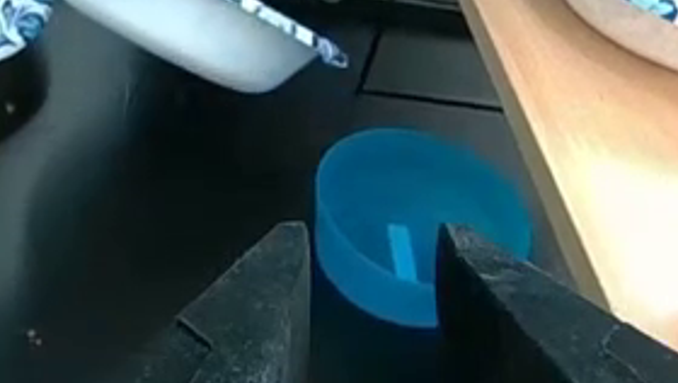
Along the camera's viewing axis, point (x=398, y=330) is 0.407 m out.
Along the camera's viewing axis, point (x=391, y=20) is 0.632 m out.
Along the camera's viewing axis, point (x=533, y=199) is 0.508 m out.
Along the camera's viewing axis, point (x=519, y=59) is 0.345 m out.
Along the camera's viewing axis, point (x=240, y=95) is 0.515 m out.
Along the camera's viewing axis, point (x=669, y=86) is 0.360 m out.
